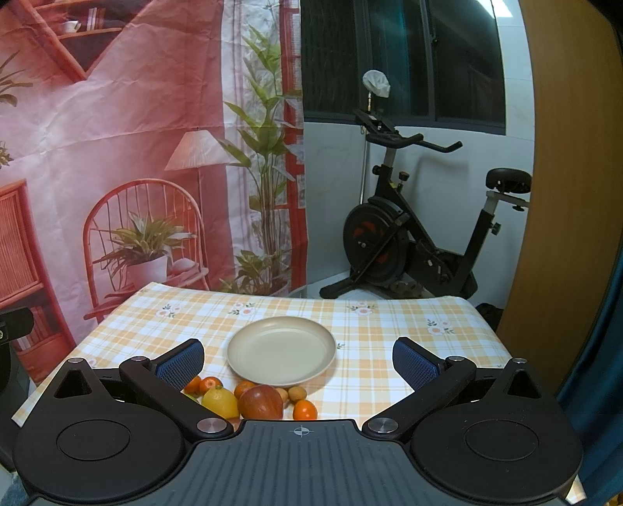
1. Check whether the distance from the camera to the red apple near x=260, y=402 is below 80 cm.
yes
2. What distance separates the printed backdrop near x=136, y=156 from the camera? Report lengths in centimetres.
approx. 69.5 cm
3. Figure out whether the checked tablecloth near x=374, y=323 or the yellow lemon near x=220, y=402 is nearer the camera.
the yellow lemon
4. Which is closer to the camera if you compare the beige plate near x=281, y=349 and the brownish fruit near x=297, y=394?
the brownish fruit
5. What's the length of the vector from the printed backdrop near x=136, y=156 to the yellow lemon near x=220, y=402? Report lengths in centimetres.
approx. 71.0 cm
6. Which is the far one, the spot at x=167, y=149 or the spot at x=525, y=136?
the spot at x=525, y=136
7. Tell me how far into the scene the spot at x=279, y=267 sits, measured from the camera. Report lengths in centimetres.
approx. 124.3 cm
